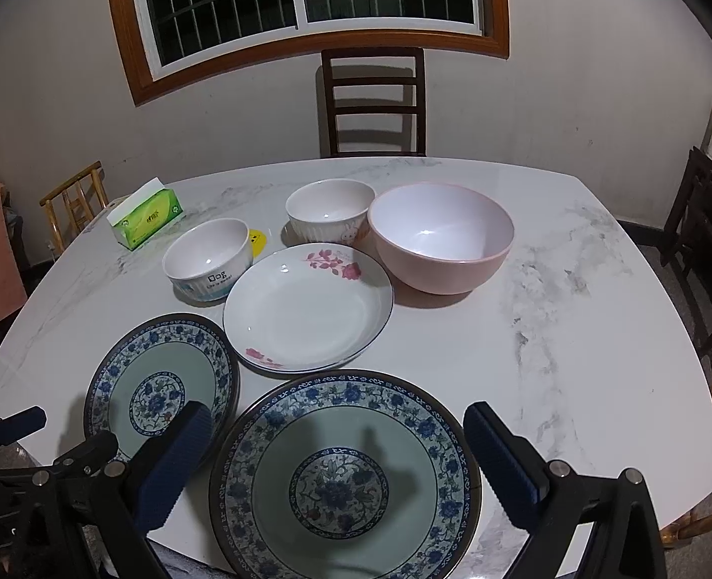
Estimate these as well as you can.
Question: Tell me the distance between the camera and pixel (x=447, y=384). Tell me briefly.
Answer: About 25 centimeters.

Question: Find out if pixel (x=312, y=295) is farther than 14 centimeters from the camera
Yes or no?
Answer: yes

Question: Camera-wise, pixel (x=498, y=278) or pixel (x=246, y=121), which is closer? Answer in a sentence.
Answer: The nearer one is pixel (x=498, y=278).

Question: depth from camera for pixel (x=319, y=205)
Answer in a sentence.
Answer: I'd estimate 42 centimeters.

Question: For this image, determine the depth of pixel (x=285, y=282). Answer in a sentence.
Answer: I'd estimate 35 centimeters.

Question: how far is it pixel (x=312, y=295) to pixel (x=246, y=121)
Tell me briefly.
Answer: Approximately 106 centimeters.

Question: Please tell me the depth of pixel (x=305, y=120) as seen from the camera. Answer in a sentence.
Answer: Pixel (x=305, y=120) sits about 107 centimeters away.

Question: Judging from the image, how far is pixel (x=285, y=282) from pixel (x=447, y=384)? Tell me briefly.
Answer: About 21 centimeters apart.

